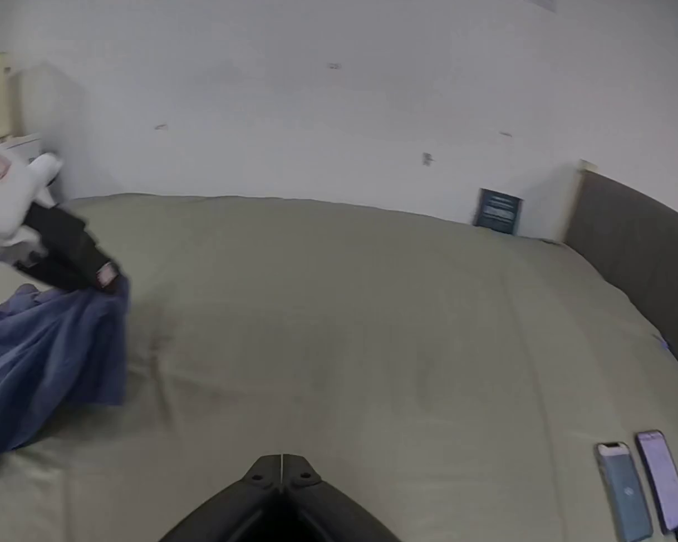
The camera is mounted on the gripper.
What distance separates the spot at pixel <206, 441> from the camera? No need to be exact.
around 25 cm
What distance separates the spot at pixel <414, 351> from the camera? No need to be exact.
around 41 cm
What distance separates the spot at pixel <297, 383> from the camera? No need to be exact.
around 33 cm
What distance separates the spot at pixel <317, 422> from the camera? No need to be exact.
around 29 cm
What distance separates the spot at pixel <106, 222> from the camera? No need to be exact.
around 75 cm
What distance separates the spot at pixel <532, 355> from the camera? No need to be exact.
around 43 cm
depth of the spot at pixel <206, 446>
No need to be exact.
around 24 cm
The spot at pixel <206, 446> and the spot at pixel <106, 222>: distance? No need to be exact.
around 81 cm
